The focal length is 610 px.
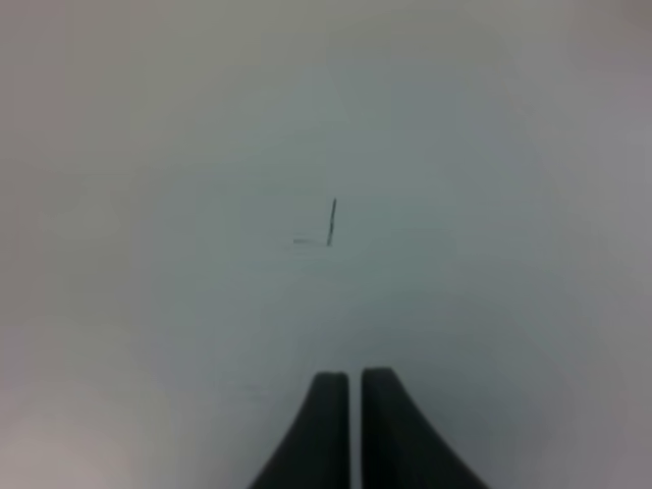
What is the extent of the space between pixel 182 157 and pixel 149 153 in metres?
0.02

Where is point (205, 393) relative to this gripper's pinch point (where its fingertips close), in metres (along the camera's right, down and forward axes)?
(-0.064, 0.042, 0.187)

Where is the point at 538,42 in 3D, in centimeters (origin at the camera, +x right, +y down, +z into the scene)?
(14.4, -13.8, 41.6)

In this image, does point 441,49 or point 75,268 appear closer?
point 75,268

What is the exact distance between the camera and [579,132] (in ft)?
1.30

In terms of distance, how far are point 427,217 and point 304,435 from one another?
0.28 m

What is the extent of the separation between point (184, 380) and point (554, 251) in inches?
8.82

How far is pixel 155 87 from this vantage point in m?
0.36

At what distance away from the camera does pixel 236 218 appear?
0.34 m

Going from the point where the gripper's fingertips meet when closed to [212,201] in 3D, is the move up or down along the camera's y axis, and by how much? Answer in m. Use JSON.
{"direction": "up", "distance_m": 0.057}

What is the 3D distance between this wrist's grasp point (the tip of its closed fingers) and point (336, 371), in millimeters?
205

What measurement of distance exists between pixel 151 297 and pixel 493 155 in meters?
0.22

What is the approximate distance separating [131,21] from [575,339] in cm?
31.6

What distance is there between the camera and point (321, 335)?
32.6 centimetres

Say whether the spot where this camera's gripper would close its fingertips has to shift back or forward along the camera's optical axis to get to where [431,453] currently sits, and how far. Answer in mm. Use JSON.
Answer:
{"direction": "back", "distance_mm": 33}

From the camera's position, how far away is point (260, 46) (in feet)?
1.23

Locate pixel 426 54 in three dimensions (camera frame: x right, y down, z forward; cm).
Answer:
(6.6, -12.5, 39.6)

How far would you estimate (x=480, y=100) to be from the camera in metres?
0.39

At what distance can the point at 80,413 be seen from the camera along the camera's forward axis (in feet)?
0.96

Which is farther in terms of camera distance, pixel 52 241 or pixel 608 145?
pixel 608 145

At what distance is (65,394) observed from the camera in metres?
0.30

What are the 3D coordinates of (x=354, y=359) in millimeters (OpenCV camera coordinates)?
(16, 59, 325)

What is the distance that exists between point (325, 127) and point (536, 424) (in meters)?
0.20

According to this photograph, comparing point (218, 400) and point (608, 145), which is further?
point (608, 145)

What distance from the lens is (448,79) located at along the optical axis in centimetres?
39.3
